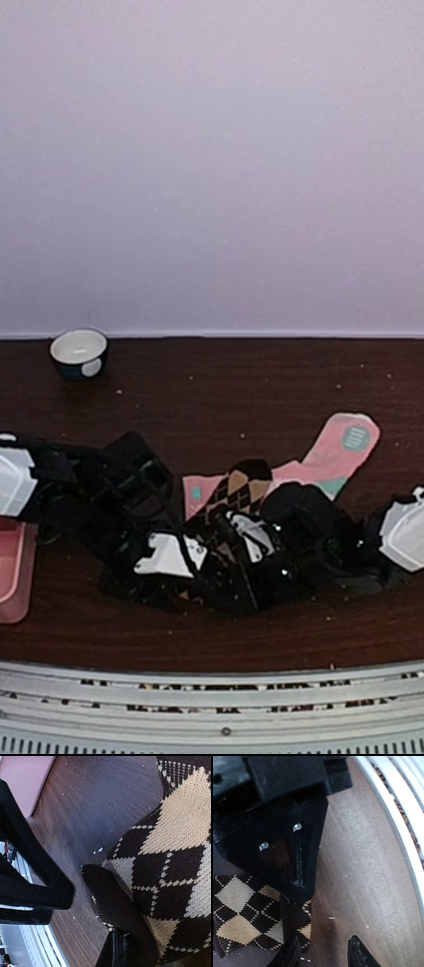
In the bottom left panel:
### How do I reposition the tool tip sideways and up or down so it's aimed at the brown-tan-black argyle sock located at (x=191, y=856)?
Aiming the tool tip at the brown-tan-black argyle sock located at (x=191, y=856) without moving forward requires 32 mm to the right and 57 mm up.

